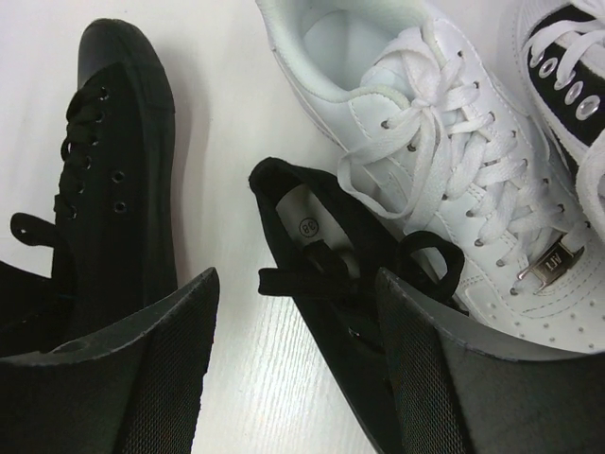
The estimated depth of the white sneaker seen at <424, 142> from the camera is 14.1 centimeters.
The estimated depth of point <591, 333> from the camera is 15.5 centimeters.
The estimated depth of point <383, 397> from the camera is 18.9 centimeters.
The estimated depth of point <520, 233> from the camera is 15.3 centimeters.
